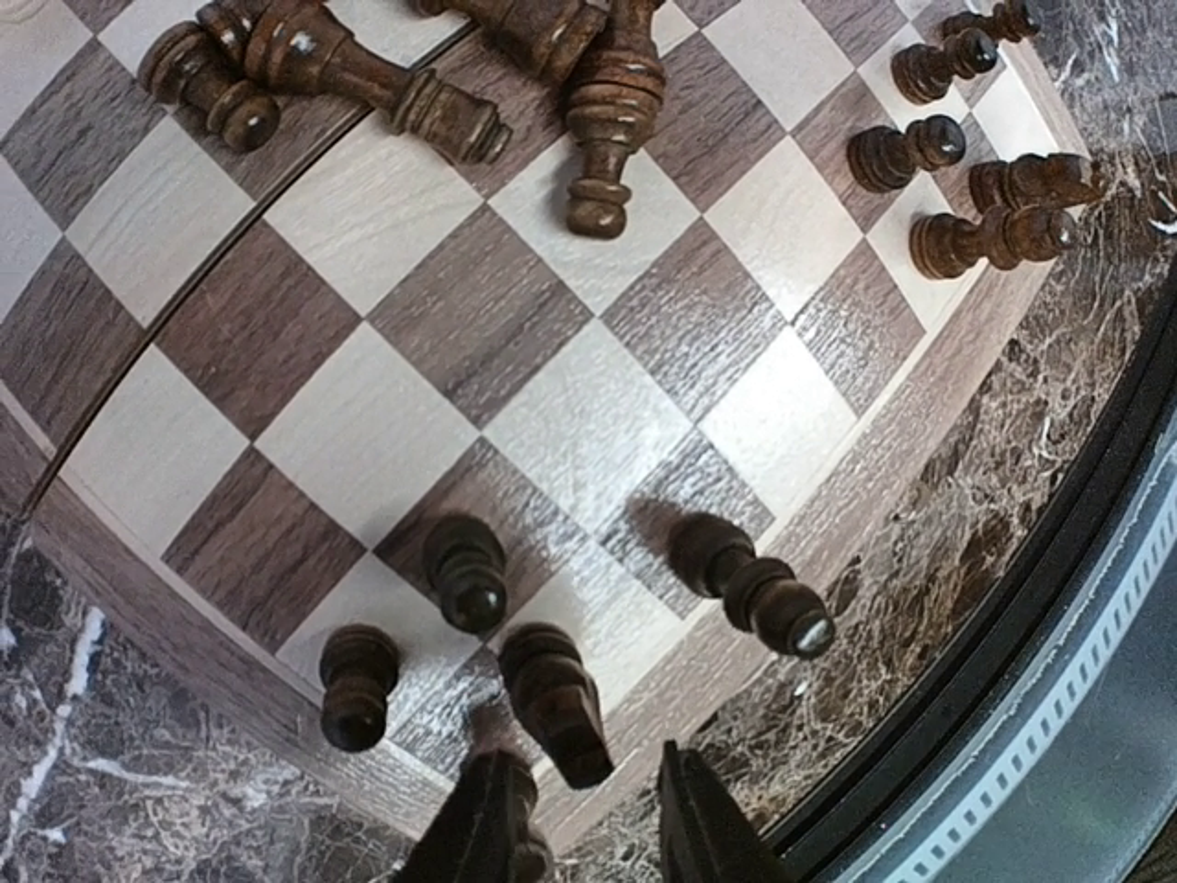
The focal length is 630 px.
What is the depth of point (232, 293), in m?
0.100
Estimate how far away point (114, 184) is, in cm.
9.0
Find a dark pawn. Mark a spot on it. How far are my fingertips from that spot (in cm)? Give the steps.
Where the fingertips would meet: at (587, 778), depth: about 9.2 cm
Dark pawn: at (769, 606), depth: about 9.6 cm
Forward = object depth - fingertip depth = 9.6 - 9.2 = 0.4 cm
Right of the fingertips: about 2.9 cm
Down from the fingertips: about -2.8 cm
Total distance = sqrt(forward^2 + right^2 + down^2) = sqrt(0.4^2 + 2.9^2 + (-2.8)^2) = 4.1 cm
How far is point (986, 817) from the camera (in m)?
0.218
